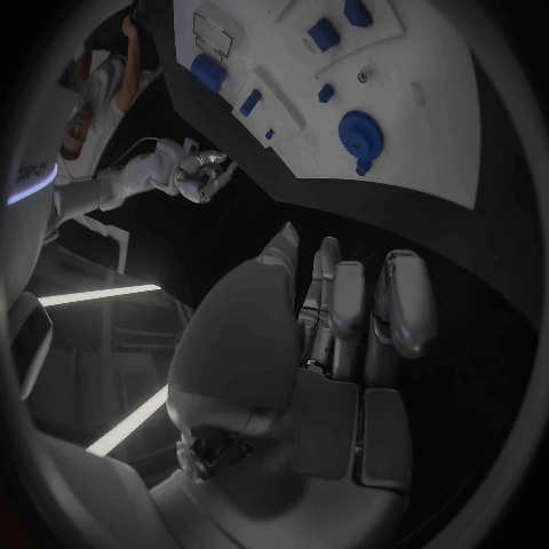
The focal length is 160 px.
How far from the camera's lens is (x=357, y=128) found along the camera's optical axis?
13.9 centimetres

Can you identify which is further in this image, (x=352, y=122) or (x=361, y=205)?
(x=361, y=205)

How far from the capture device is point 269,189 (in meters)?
0.652

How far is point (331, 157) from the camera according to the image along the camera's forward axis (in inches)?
9.33

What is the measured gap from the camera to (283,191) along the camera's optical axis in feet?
1.873

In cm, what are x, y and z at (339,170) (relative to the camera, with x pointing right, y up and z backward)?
(11.7, 15.7, -25.4)

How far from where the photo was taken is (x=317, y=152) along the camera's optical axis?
25.2cm

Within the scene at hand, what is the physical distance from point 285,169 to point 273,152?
2.27 inches

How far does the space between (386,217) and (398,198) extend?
7.1cm

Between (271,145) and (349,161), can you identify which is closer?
(349,161)

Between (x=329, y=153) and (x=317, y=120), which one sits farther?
(x=329, y=153)

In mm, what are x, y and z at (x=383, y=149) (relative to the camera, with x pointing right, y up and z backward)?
(137, 129, -145)

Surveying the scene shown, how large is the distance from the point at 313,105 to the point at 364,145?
0.278ft

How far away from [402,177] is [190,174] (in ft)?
1.322

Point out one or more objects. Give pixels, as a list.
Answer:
- board (434, 127)

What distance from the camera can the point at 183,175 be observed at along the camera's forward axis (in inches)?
11.21

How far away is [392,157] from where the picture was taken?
143 mm

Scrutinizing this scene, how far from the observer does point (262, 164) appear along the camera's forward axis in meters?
0.466
